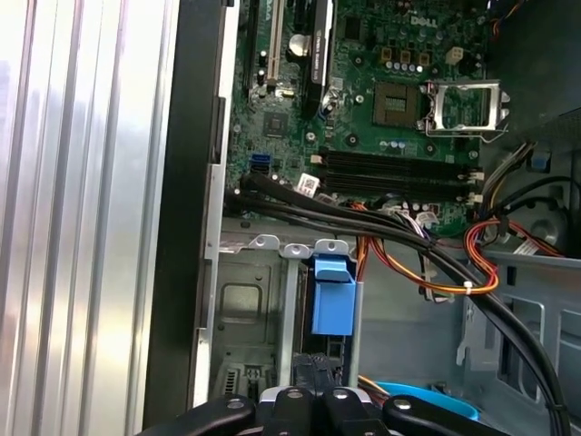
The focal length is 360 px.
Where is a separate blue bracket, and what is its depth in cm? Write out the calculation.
Pixel: (333, 311)
Endpoints: (333, 334), (335, 256)
Size in the image = √((335 - 333)² + (334 - 256)²) = 78 px
Actual size ≈ 4.0 cm
Distance from the camera = focal length · actual size / size in the image = 360 · 4.0 / 78 = 18.5 cm
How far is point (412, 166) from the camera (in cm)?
33.2
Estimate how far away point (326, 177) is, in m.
0.319
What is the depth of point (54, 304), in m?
0.321
